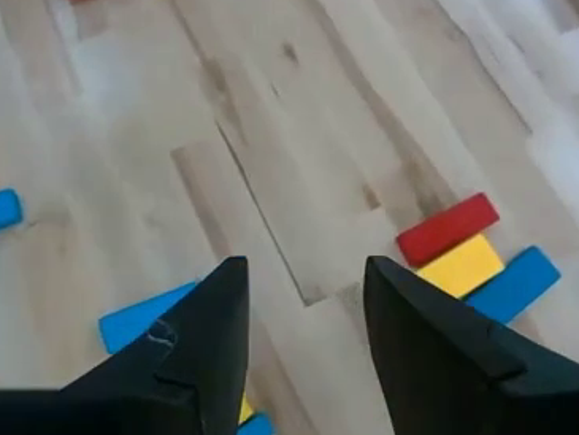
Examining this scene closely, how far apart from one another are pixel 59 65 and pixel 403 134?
0.294m

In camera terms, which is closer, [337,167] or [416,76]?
[337,167]

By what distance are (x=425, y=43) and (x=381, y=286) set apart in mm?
401

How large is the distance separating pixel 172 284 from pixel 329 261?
0.385 ft

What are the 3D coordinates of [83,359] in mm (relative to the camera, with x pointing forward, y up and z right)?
(360, -99, -145)

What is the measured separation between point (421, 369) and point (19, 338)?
357 millimetres

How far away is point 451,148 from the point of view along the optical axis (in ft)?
1.378

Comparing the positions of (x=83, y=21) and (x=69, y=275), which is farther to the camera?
(x=83, y=21)

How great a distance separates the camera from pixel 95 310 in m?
0.370

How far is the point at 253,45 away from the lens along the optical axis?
43.8cm

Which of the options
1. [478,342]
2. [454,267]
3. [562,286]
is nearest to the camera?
[478,342]

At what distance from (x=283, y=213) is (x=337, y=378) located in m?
0.125

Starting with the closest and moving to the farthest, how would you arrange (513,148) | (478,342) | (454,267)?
(478,342) → (454,267) → (513,148)

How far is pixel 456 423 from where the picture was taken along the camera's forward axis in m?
0.070

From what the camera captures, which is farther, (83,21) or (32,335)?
(83,21)

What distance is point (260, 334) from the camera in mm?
372

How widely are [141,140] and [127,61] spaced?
76 millimetres

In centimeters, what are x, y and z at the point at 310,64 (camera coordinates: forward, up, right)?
(43.5, 13.1, 1.7)

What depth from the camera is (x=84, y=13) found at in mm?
438

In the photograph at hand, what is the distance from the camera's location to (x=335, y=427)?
0.358m

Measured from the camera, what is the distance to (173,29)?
0.438 metres

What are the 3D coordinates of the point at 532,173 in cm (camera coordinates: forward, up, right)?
(41.8, 3.5, 19.4)

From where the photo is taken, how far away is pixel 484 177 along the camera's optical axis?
0.415m
